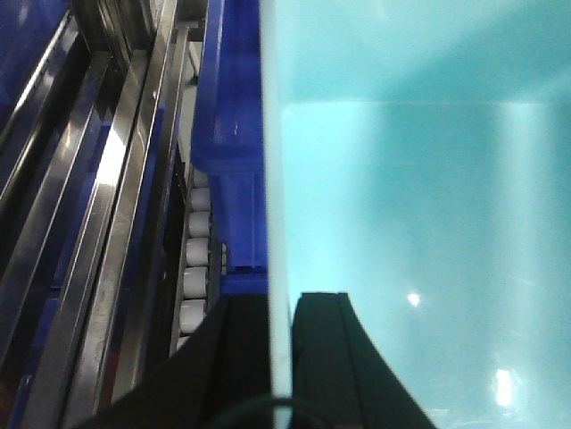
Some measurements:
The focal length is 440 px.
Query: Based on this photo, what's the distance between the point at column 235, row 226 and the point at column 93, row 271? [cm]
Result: About 15.4 cm, straight-line.
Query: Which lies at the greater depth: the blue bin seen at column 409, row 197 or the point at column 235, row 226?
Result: The point at column 235, row 226, it's more distant.
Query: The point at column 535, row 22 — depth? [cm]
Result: Approximately 19.8 cm.
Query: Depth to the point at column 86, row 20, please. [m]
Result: Maybe 0.666 m.
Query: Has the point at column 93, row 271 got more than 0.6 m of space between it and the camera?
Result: No.
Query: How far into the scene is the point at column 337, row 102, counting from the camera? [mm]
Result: Roughly 236 mm.
